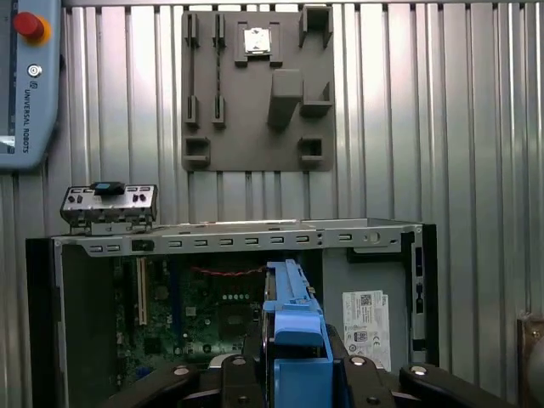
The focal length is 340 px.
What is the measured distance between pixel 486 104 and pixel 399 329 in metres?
0.365

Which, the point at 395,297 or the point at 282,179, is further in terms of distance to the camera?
the point at 282,179

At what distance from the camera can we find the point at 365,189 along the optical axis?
473 millimetres

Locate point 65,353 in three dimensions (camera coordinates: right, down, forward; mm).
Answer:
(-183, 128, 293)

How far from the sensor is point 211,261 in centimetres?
44.6

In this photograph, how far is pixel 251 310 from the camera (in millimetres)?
448

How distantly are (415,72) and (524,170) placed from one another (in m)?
0.213

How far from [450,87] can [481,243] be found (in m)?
0.228

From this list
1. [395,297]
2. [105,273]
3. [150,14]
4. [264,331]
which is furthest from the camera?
[150,14]

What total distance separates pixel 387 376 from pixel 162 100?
0.451 m

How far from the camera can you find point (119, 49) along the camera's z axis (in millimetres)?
459

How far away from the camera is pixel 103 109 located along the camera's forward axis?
460 mm

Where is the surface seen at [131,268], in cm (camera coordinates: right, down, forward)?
(-18.6, 7.9, 44.2)

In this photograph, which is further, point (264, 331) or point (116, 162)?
point (116, 162)

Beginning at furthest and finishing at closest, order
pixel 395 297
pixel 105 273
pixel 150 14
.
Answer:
pixel 150 14, pixel 105 273, pixel 395 297

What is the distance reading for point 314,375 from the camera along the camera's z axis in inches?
4.47

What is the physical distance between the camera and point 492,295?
0.480m

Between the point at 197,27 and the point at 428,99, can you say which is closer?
the point at 197,27

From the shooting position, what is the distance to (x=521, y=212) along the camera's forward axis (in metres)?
0.481

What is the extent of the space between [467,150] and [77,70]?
558 millimetres

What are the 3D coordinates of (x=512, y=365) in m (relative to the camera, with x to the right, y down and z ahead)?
(0.349, 0.227, 0.482)

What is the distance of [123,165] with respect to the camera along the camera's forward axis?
46.2 cm

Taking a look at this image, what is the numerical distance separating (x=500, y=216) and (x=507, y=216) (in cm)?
1.1
